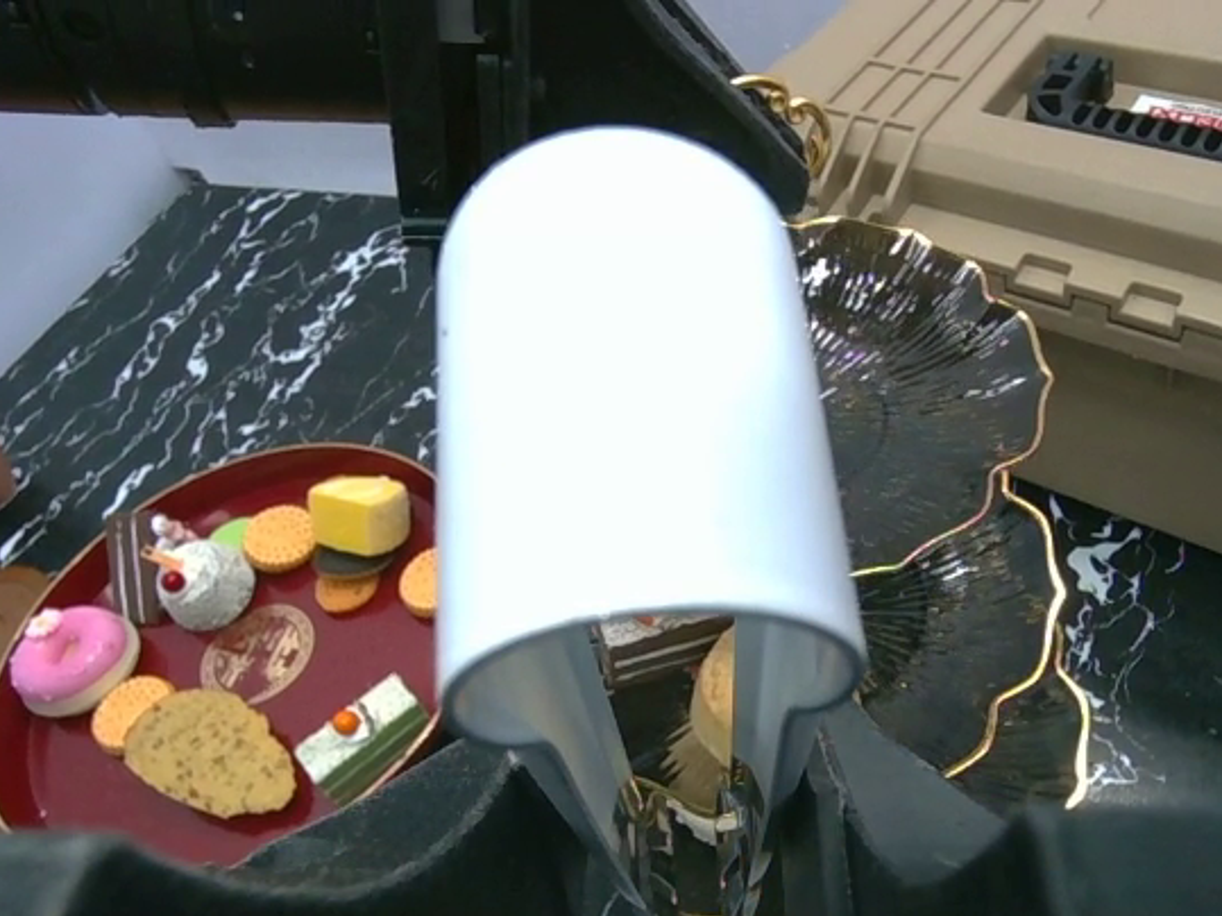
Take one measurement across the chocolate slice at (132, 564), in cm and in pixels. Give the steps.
Real size: about 7.0 cm
Edge pixels: (127, 512), (138, 623)
Size in the image = sqrt((138 - 127)^2 + (623 - 512)^2) = 112 px
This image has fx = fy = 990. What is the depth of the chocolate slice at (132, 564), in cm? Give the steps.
Distance from the camera = focal length * real size / size in the image = 990 * 7.0 / 112 = 61.9 cm
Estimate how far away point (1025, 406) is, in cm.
28.4
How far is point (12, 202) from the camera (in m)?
0.845
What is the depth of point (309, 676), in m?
0.579
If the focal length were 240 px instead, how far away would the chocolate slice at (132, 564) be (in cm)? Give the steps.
Distance from the camera = focal length * real size / size in the image = 240 * 7.0 / 112 = 15.0 cm
